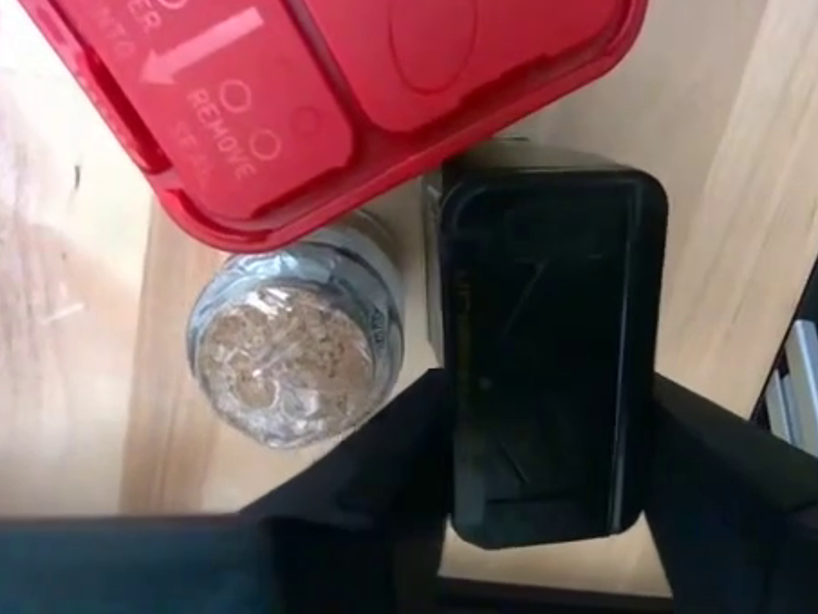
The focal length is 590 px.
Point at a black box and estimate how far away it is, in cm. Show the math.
Pixel: (553, 354)
Endpoints: (442, 340), (655, 357)
Apparent size = sqrt((655 - 442)**2 + (357 - 340)**2) = 214 px
Physical size ~ 3.1 cm
Depth = focal length * physical size / apparent size = 590 * 3.1 / 214 = 8.5 cm
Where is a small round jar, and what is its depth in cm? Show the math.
Pixel: (295, 347)
Endpoints: (193, 376), (400, 311)
Apparent size = sqrt((400 - 193)**2 + (376 - 311)**2) = 217 px
Physical size ~ 3.7 cm
Depth = focal length * physical size / apparent size = 590 * 3.7 / 217 = 10.1 cm
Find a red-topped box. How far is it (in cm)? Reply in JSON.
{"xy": [327, 73], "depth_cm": 6.6}
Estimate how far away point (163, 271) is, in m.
0.15
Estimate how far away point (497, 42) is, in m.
0.07
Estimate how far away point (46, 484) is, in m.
0.16
